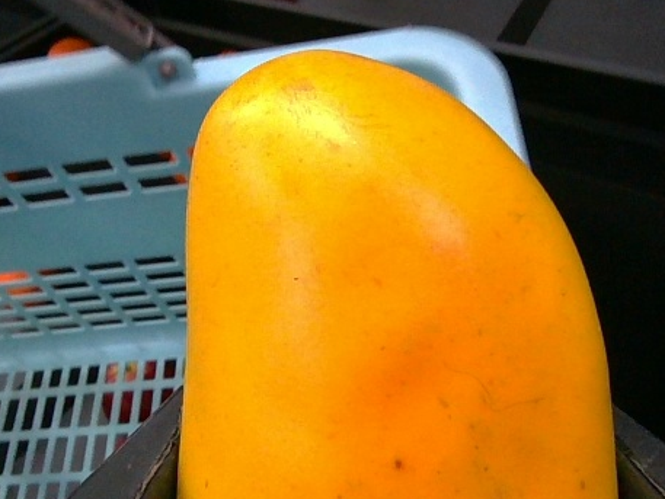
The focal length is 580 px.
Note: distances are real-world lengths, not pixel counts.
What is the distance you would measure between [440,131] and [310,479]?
0.148 ft

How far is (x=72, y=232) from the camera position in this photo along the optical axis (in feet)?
0.979

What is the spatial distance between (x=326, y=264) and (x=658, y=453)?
52 mm

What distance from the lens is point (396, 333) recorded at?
65 mm

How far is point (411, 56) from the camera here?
0.746 feet

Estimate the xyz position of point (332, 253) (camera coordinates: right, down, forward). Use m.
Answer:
(0.000, 0.001, 0.067)

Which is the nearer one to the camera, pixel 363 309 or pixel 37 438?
pixel 363 309

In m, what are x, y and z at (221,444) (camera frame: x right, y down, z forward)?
(-0.013, 0.023, 0.067)

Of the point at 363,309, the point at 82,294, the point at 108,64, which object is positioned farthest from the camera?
the point at 82,294

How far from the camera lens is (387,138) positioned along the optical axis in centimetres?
7.2

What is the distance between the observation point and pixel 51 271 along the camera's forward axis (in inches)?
13.41

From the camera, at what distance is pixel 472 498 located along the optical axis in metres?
0.063

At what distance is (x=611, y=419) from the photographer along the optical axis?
75 mm

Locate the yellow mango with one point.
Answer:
(383, 352)

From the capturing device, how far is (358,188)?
6.9 cm

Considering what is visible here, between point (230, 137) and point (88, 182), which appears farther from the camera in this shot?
point (88, 182)

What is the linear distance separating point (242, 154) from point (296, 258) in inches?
0.66

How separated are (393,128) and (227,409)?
40 mm
